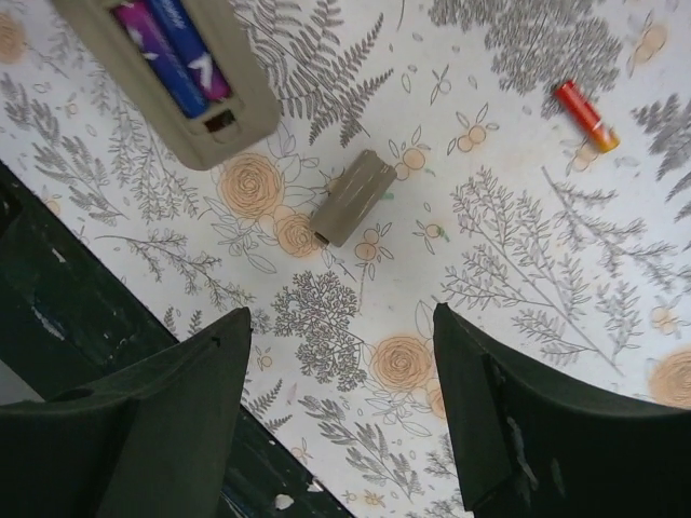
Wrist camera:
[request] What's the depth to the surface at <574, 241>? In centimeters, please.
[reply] 24.1
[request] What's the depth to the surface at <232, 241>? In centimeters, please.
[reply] 26.7
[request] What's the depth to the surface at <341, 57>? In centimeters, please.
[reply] 23.3
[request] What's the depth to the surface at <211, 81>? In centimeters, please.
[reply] 15.4
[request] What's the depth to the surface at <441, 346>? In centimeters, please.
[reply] 13.9
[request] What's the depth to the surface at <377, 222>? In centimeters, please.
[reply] 25.3
